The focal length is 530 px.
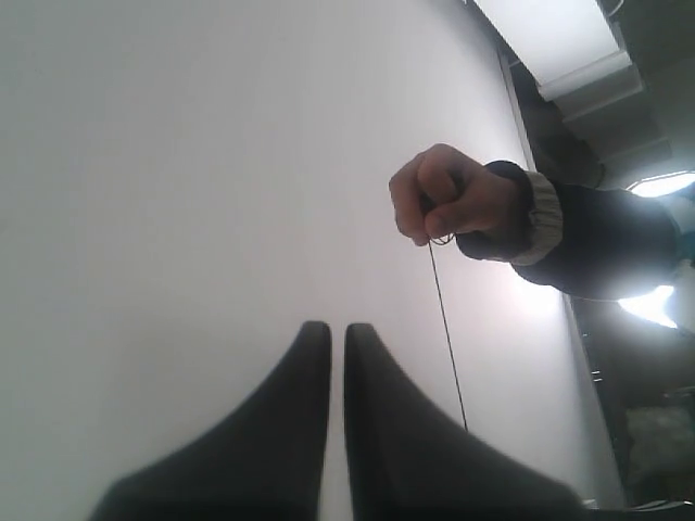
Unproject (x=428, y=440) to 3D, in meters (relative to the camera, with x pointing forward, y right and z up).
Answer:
(0.072, 0.011, -0.027)

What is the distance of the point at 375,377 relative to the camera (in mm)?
92

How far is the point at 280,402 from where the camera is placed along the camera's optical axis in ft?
0.272

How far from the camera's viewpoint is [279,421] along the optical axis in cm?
7.6

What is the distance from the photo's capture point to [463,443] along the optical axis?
0.234ft

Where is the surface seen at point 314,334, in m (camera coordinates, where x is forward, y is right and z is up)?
(0.111, -0.006, -0.021)

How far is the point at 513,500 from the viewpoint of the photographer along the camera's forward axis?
53 mm

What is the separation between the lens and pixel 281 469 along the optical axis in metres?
0.060

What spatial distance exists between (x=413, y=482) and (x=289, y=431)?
0.019 metres

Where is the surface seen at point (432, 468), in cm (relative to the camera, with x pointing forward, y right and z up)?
(6.2, 1.0, -2.7)

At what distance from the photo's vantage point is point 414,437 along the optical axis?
2.83 inches

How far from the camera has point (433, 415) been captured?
3.16 inches

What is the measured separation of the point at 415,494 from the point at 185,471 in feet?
0.081

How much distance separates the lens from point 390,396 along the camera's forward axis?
8.5 centimetres
